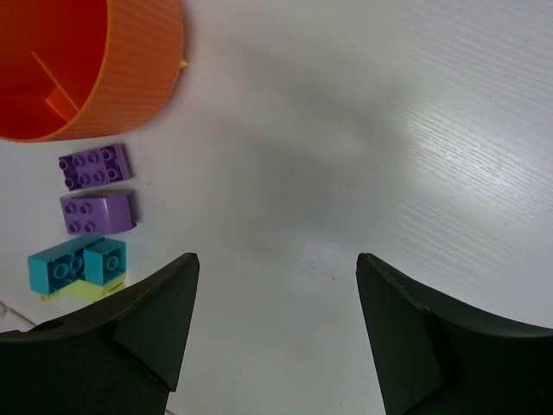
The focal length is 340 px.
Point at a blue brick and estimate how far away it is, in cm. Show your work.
Pixel: (104, 257)
Edge pixels: (85, 261), (125, 261)
Span in the image = 125 - 85 = 40 px
Real span: about 3.5 cm
Depth = focal length * real span / span in the image = 340 * 3.5 / 40 = 29.8 cm
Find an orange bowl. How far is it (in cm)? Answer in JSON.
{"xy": [116, 52], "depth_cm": 18.0}
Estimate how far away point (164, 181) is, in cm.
29.3
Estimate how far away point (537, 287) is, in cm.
23.4
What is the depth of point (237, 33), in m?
0.245
